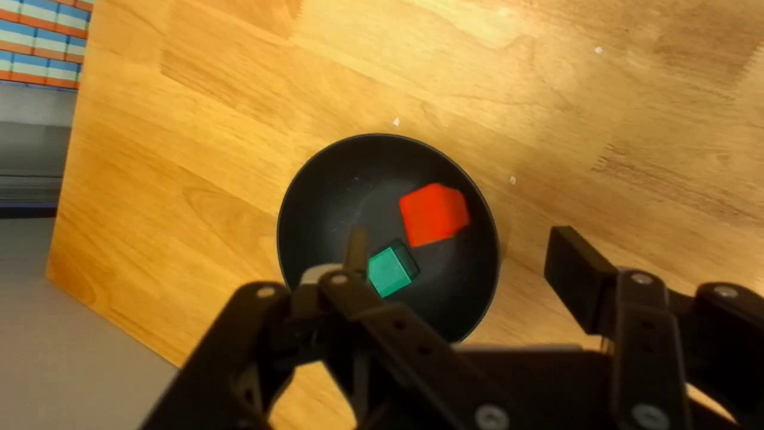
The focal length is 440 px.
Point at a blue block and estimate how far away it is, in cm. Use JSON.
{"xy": [391, 271], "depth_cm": 35.9}
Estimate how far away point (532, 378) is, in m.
0.087
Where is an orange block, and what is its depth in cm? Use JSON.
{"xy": [427, 215], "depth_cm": 33.7}
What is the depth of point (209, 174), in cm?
43.6
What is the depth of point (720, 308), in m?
0.108
